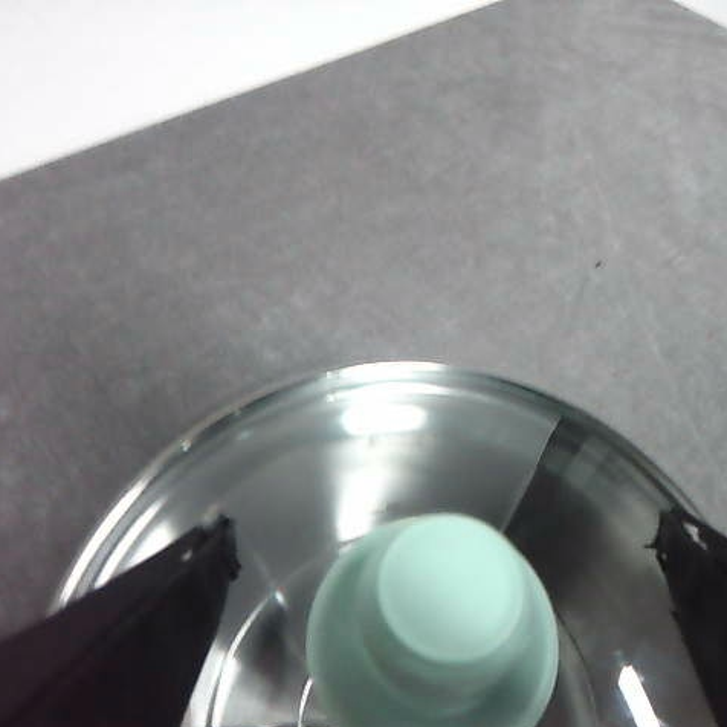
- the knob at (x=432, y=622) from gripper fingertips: 15 mm
